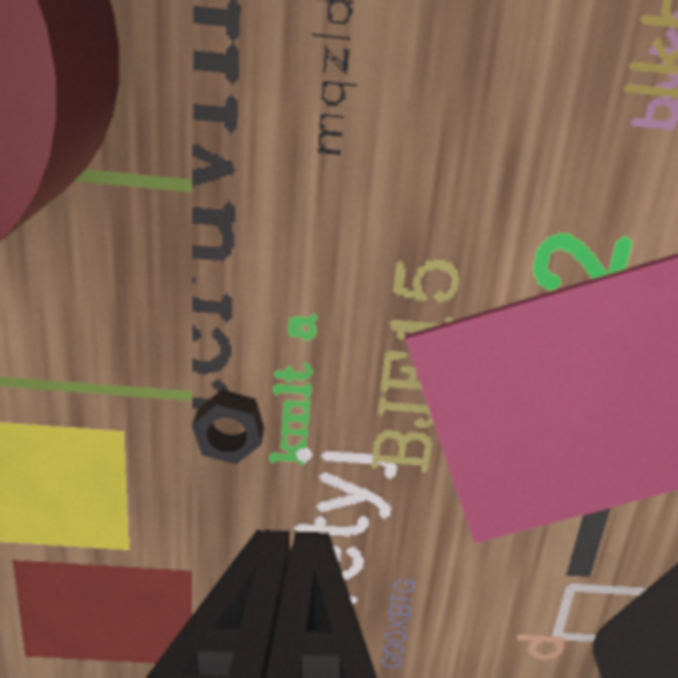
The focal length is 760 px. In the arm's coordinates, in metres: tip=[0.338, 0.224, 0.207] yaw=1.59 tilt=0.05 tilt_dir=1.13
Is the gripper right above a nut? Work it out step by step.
Nut: pixel (226, 441)
Going straight down, the gripper lands at: (323, 249)
Gap right in the image ≈ -0.031 m
Gap up in the image ≈ -0.063 m
Image right, in the arm's axes = (cos(yaw), sin(yaw)) = (cos(1.59), sin(1.59)) = (-0.019, 1.000)
Image up, in the arm's axes = (-sin(yaw), cos(yaw)) = (-1.000, -0.019)
Move = gap right × image right + gap up × image up = -0.031 × (-0.019, 1.000) + (-0.063) × (-1.000, -0.019) = (0.064, -0.030) m
New position = tip + move = (0.338, 0.224) + (0.064, -0.030) = (0.402, 0.194) m
Distance to move = √(0.064² + (-0.030)²) = 0.071 m
Lined up (within 0.02 m)? 0.071 ≥ 0.02, so no
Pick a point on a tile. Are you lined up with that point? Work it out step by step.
Tile: pixel (569, 400)
Going straight down, the gripper lands at: (323, 249)
Gap right in the image ≈ 0.077 m
Gap up in the image ≈ -0.047 m
Image right, in the arm's axes = (cos(yaw), sin(yaw)) = (cos(1.59), sin(1.59)) = (-0.019, 1.000)
Image up, in the arm's axes = (-sin(yaw), cos(yaw)) = (-1.000, -0.019)
Move = gap right × image right + gap up × image up = 0.077 × (-0.019, 1.000) + (-0.047) × (-1.000, -0.019) = (0.046, 0.078) m
New position = tip + move = (0.338, 0.224) + (0.046, 0.078) = (0.384, 0.302) m
Distance to move = √(0.046² + 0.078²) = 0.091 m
Lined up (within 0.02 m)? 0.091 ≥ 0.02, so no
